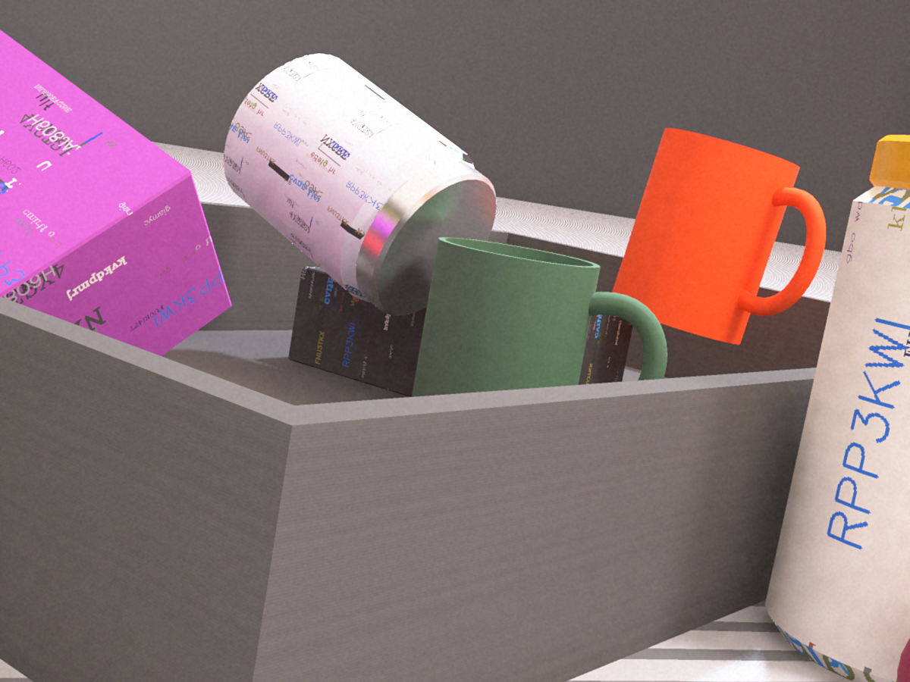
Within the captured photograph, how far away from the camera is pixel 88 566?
0.842 feet

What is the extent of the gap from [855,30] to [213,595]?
185.33 inches

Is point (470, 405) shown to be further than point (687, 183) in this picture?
No

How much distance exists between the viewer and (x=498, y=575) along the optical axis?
28.2cm

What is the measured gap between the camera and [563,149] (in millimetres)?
4238

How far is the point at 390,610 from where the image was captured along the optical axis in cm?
25.4

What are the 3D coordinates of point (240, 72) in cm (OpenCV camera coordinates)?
(-65.4, -82.1, 382.0)

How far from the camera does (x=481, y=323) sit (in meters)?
0.524

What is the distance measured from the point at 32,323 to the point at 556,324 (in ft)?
0.951

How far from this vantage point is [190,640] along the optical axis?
0.777ft

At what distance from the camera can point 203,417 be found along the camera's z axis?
0.234 metres

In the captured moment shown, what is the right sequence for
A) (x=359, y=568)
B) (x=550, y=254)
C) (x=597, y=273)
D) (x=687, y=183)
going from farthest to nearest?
(x=687, y=183)
(x=550, y=254)
(x=597, y=273)
(x=359, y=568)

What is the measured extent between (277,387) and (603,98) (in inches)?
149.59

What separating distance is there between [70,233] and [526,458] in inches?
6.70

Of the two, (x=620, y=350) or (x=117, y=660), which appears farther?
(x=620, y=350)

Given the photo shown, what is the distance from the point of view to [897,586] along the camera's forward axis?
0.339 meters

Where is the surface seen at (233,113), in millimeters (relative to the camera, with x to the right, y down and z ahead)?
(-680, -699, 3837)

